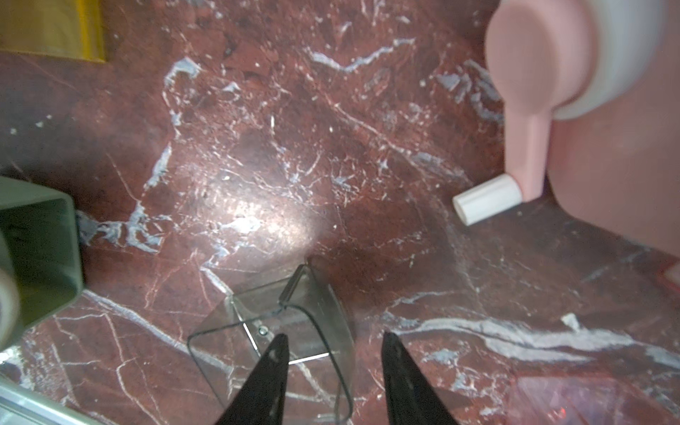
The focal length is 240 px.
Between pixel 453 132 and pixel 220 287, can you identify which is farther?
pixel 220 287

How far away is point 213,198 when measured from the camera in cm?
10.8

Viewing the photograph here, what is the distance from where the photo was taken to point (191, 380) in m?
0.139

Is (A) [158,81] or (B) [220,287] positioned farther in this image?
(B) [220,287]

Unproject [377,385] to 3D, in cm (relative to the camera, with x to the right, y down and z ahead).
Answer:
(2.3, 8.6, 12.6)

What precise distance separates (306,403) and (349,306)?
66 mm

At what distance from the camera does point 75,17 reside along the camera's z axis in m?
0.086

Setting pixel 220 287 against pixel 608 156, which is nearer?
pixel 608 156

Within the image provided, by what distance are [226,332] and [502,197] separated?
141 mm

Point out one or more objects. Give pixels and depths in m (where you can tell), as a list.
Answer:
- desk (295, 166): 0.101 m
- round-faced pink sharpener (607, 166): 0.064 m
- grey-green sharpener (37, 249)

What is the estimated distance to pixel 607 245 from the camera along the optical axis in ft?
0.314

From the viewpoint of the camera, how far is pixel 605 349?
0.107 meters

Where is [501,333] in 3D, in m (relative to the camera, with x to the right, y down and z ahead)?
(0.078, 0.054, 0.110)

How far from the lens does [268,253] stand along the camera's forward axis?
11.2 centimetres

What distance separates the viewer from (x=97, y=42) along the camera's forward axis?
9.3 centimetres

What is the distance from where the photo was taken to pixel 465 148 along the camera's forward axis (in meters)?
0.092

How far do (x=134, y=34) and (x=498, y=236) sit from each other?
16.5cm

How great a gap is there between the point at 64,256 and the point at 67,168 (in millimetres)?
43
